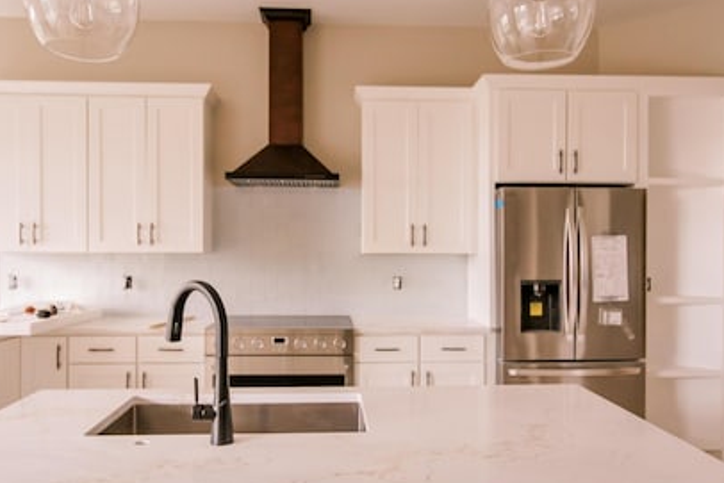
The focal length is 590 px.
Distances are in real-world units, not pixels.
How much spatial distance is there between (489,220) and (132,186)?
2.16 m

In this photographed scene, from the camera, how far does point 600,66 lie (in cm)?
419

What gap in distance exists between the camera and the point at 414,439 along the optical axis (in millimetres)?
1436

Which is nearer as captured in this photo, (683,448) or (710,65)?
(683,448)

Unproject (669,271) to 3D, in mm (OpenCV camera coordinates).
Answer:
(1993, 195, 3832)

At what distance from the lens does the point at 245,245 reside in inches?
159

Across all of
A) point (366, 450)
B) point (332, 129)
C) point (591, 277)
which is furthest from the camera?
point (332, 129)

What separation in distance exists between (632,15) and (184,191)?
3.15 metres

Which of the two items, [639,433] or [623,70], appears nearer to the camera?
[639,433]

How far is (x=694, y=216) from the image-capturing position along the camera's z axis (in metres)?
3.77

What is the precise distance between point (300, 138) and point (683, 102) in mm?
2471

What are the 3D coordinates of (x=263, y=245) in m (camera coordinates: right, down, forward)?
(-0.67, 0.02, 4.03)

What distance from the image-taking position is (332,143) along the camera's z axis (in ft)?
13.4

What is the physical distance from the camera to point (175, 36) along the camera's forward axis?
400 centimetres

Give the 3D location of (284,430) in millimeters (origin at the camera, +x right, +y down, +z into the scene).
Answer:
(-233, 569, 1794)

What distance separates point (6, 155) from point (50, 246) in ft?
1.99

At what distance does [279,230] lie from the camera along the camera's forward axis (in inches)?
159

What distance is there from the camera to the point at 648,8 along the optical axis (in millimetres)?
3817

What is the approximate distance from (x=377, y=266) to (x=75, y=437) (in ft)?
9.05

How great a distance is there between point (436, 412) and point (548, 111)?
7.82 feet

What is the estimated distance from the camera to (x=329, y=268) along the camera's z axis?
4054 millimetres

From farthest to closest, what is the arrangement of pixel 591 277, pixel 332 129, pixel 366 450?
1. pixel 332 129
2. pixel 591 277
3. pixel 366 450

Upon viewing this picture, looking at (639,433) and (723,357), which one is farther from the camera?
(723,357)
